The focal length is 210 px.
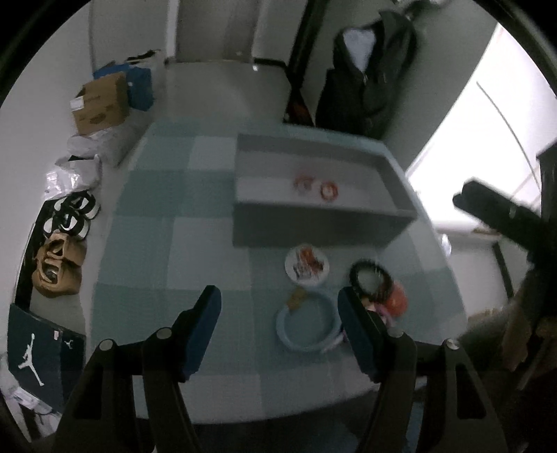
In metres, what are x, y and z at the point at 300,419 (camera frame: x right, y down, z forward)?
(0.018, 0.145, 0.126)

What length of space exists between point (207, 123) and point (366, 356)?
1.146 feet

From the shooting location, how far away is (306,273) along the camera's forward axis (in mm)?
194

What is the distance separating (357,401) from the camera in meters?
0.14

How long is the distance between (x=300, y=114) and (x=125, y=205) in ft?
3.63

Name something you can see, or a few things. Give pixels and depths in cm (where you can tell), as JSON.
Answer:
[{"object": "white round badge", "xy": [306, 267], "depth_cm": 19.7}, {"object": "teal checked tablecloth", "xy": [195, 244], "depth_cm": 18.7}, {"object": "black beaded bracelet", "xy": [369, 279]}, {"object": "dark coat", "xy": [369, 70], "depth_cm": 37.1}, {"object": "red disc", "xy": [397, 301], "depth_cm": 19.0}, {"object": "grey open box", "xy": [313, 227], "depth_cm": 18.1}]

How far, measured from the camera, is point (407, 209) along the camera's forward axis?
0.661 ft

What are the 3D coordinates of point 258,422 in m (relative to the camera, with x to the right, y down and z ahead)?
(-0.016, 0.142, 0.120)

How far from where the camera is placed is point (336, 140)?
0.34m

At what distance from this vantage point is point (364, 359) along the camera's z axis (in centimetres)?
6.8

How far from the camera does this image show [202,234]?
0.635ft

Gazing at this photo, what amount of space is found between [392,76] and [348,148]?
1.217 ft

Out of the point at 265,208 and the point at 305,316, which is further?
the point at 305,316

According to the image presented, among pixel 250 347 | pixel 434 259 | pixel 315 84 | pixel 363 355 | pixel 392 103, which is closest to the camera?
pixel 363 355

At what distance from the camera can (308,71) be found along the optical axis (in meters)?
1.02

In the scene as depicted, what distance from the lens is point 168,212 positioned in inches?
7.78

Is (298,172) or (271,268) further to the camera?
(298,172)

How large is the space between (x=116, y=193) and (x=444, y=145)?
1074 millimetres
